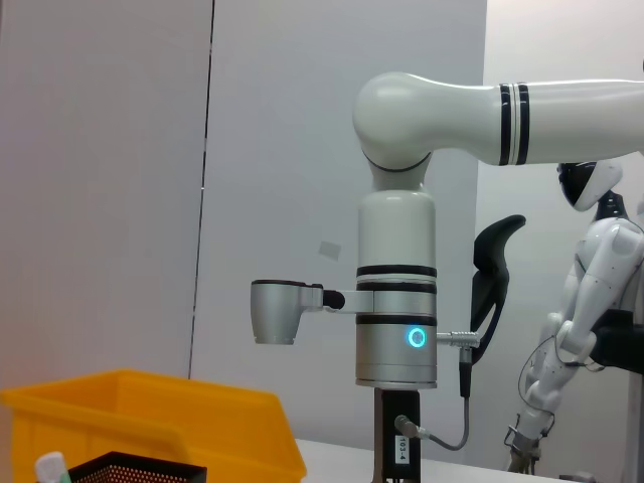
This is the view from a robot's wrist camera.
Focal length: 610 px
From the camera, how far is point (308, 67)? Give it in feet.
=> 2.9 ft, roughly.
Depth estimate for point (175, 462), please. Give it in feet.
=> Point (175, 462) sits about 1.3 ft away.
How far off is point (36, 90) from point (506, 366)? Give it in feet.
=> The distance is about 7.2 ft.
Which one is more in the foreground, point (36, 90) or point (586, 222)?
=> Point (36, 90) is closest.
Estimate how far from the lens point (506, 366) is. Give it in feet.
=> The camera is 8.0 ft from point (506, 366).
